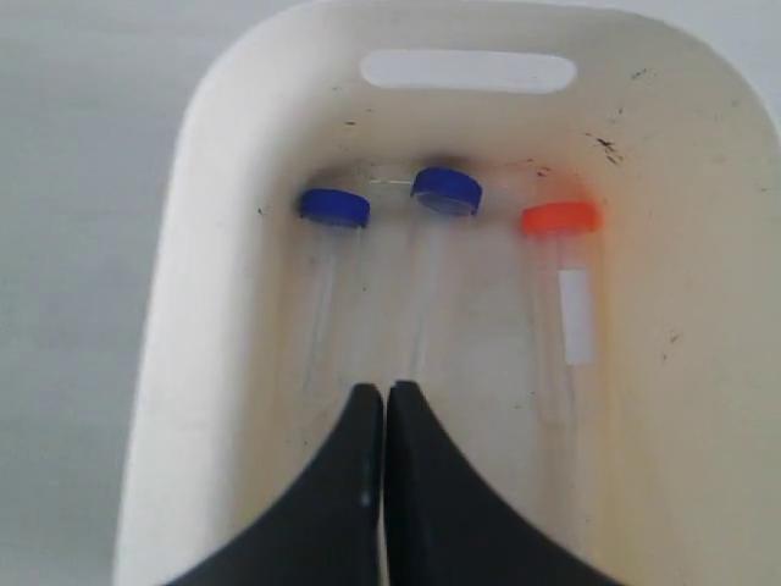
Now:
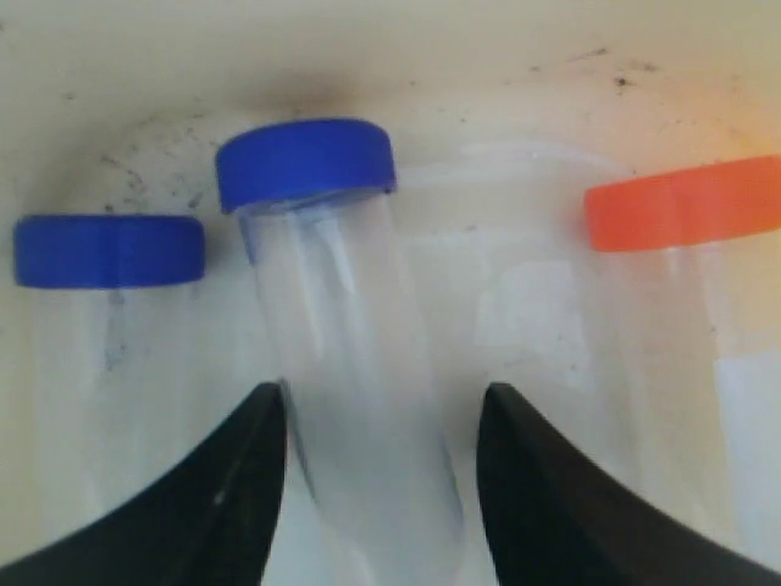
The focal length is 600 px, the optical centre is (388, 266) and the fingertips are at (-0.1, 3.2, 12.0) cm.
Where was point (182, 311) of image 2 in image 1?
[356, 241]
